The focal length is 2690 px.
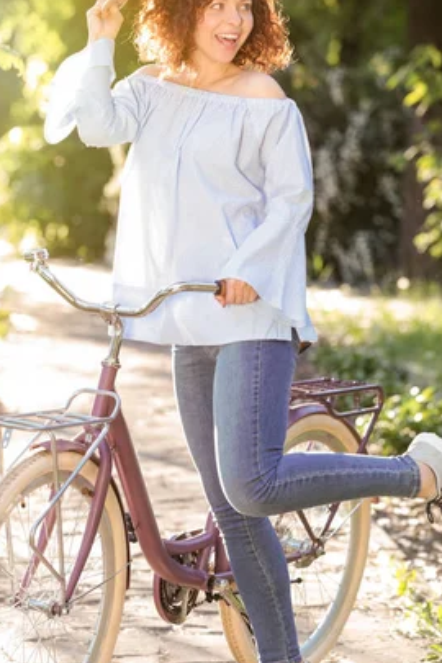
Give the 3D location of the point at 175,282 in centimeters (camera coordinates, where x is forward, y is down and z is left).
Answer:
(659, -12, 11)

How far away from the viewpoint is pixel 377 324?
2140 cm

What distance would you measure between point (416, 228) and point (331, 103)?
4.63 m

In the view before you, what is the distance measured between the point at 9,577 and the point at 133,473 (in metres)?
0.55

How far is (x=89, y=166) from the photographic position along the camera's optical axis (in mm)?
36830

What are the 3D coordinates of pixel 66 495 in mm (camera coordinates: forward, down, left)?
(6514, 396, 374)

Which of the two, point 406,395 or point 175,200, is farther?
point 406,395

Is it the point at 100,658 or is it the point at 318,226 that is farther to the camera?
the point at 318,226

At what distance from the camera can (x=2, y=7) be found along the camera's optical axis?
3530 cm

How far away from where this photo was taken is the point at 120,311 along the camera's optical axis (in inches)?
260

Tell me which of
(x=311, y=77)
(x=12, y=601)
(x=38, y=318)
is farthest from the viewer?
(x=311, y=77)

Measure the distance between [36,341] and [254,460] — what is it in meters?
14.1

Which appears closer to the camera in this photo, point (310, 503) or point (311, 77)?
point (310, 503)

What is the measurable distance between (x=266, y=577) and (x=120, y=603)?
38cm

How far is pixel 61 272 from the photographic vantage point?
104 feet

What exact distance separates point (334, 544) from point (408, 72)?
600 inches

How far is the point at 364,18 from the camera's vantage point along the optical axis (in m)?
34.1

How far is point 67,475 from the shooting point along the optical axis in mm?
6507

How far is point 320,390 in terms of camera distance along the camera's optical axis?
7681 mm

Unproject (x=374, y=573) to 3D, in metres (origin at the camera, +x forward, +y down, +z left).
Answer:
(9.85, 0.89, -0.56)

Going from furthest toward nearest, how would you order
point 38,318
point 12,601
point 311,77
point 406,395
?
point 311,77 > point 38,318 > point 406,395 > point 12,601

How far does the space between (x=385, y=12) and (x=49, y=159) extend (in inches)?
218

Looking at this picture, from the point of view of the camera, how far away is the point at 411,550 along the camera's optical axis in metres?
10.7
